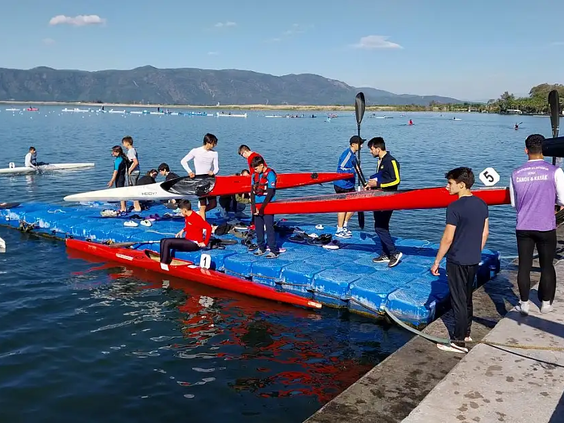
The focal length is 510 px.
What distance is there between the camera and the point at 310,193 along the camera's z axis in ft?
88.2

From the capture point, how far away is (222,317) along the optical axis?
36.1 ft

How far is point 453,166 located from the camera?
40.1 metres

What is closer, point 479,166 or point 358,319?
point 358,319

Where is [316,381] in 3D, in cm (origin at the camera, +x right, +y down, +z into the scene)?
(57, 281, 845)

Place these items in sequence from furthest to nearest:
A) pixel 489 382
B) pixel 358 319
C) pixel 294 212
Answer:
pixel 294 212 → pixel 358 319 → pixel 489 382

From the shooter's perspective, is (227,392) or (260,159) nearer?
(227,392)

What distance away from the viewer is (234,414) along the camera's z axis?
7495 mm

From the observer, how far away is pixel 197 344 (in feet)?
32.1

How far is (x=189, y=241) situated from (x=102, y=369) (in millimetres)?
4451

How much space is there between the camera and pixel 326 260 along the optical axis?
1215 cm

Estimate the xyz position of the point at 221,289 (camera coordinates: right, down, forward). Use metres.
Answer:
(-1.47, 1.90, 12.32)

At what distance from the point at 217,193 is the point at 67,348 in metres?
6.43

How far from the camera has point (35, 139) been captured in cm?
6177

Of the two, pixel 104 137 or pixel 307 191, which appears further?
pixel 104 137

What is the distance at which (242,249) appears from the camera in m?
13.2

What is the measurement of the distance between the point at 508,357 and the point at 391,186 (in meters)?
5.00

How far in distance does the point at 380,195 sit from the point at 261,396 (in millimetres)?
5063

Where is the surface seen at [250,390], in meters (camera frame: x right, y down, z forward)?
(-0.52, 2.89, 8.16)

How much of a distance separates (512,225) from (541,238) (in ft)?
47.0

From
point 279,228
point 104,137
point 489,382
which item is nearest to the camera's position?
point 489,382

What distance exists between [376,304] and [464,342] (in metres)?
2.89

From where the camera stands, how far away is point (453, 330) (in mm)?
7705
